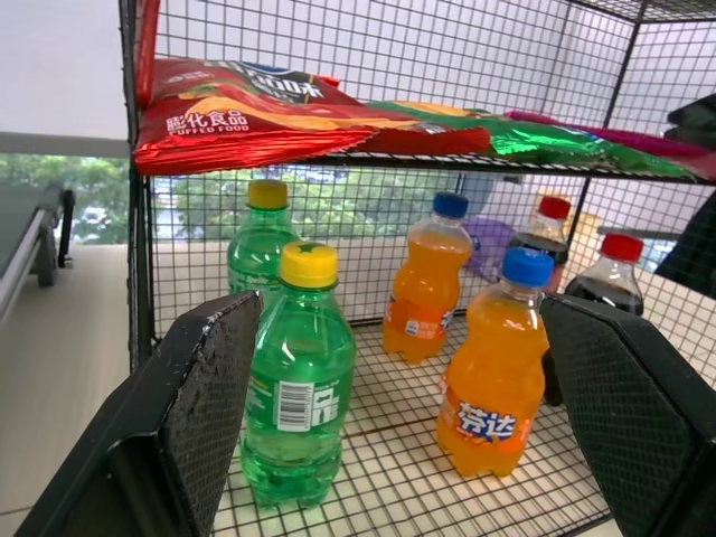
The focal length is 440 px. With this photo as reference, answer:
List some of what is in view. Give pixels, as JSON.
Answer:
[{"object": "slanted shelf", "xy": [470, 168]}]

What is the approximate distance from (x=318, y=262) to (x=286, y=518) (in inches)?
6.09

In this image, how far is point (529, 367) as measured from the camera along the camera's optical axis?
0.868ft

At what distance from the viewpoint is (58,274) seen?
453mm

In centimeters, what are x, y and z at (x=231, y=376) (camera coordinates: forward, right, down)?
(8.1, -2.3, 2.0)

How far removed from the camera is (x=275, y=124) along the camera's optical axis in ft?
0.532

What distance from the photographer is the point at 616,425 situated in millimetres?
72

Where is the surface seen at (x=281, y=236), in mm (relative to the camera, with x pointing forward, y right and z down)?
(328, -57, -25)

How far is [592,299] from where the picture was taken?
1.105 ft

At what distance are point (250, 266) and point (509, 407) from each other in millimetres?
199

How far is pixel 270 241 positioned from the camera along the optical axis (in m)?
0.324

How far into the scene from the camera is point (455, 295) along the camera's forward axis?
37.8cm

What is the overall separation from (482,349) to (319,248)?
0.123m

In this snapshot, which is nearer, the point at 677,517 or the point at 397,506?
the point at 677,517

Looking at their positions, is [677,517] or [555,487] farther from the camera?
[555,487]

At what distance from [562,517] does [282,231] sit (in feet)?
0.881

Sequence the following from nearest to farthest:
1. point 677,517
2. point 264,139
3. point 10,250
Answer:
point 677,517
point 264,139
point 10,250

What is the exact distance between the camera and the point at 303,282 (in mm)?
214
